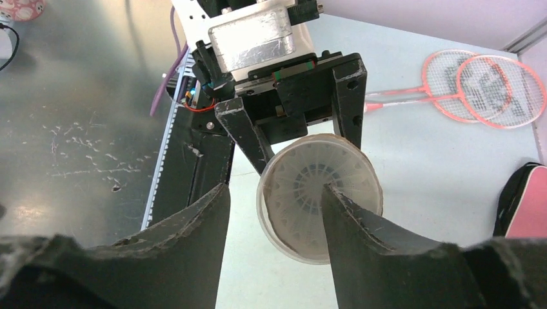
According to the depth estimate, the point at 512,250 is 0.033 meters from the camera.
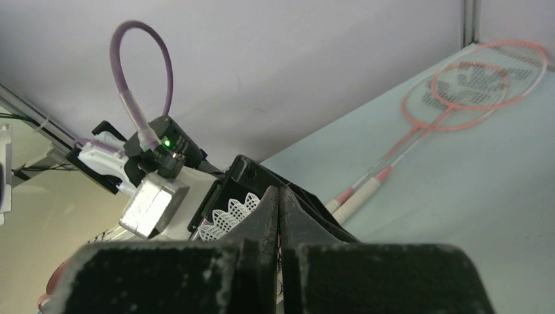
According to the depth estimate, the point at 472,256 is 0.439 meters from the camera.
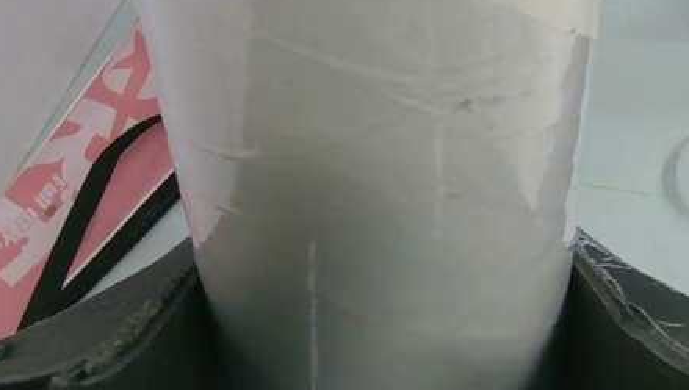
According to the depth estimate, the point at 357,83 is 0.066 meters from the camera.
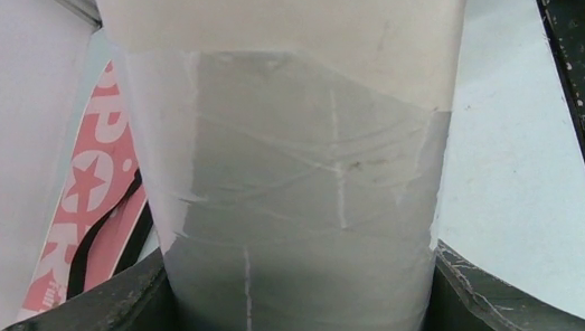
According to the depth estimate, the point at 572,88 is 0.349 meters from the camera.
